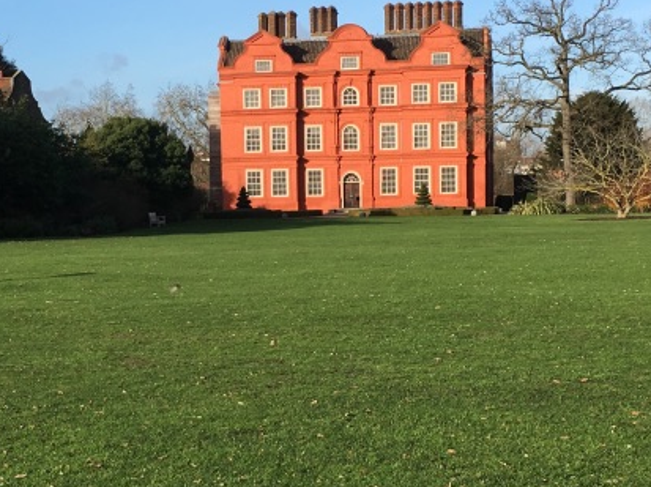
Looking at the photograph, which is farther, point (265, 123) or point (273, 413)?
point (265, 123)

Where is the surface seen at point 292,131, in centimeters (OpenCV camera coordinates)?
(-220, -726, 6555)

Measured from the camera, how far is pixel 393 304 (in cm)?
1410

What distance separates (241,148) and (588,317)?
5472 cm

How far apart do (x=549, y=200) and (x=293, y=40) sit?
22.3 metres

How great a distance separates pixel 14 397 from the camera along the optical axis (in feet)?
26.0

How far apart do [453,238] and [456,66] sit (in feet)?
104

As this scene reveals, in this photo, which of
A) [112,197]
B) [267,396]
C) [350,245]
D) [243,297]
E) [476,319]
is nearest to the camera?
[267,396]

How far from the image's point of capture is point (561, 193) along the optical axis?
57.0 metres

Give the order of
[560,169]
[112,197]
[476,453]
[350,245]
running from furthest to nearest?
[560,169] → [112,197] → [350,245] → [476,453]

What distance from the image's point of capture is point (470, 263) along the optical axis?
21.8m

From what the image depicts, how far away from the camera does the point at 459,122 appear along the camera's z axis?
6282 cm

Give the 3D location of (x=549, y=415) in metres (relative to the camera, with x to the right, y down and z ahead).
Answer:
(1.56, 1.20, 7.24)

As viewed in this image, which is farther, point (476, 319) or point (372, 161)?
point (372, 161)

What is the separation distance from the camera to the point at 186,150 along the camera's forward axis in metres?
58.9

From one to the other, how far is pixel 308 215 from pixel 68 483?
59.2m

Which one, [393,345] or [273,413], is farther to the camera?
[393,345]

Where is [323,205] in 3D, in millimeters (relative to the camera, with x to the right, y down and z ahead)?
(-165, -2488, 66350)

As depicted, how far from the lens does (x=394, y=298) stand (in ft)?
49.0

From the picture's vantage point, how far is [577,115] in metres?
59.9

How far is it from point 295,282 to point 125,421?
35.0ft

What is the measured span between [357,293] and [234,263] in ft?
24.7

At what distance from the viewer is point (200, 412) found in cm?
735
